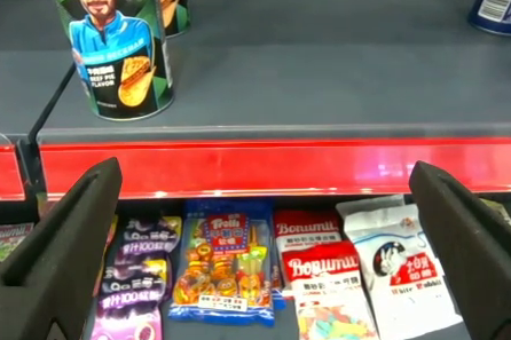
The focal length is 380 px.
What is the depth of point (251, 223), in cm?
68.2
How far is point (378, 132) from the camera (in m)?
0.263
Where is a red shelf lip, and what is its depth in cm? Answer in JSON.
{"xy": [346, 166], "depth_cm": 26.4}
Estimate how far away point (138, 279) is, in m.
0.633
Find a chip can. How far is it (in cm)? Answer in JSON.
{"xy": [107, 5], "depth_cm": 21.9}
